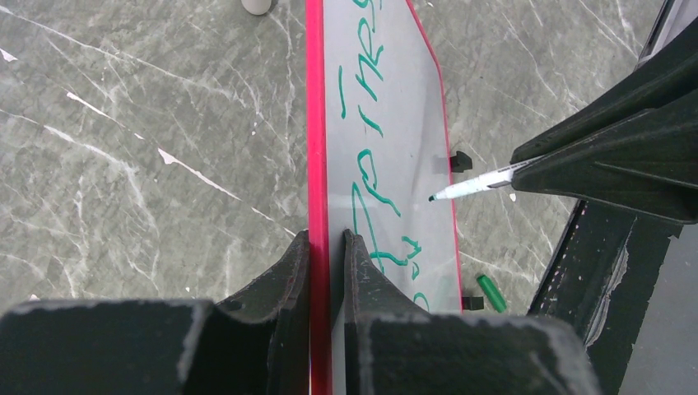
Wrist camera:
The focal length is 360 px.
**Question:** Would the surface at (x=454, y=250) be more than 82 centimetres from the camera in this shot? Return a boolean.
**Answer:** false

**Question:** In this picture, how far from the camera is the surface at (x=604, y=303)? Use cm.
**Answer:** about 40.0 centimetres

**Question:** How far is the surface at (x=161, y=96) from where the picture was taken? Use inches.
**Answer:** about 14.8 inches

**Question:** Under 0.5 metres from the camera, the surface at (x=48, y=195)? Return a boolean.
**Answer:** true

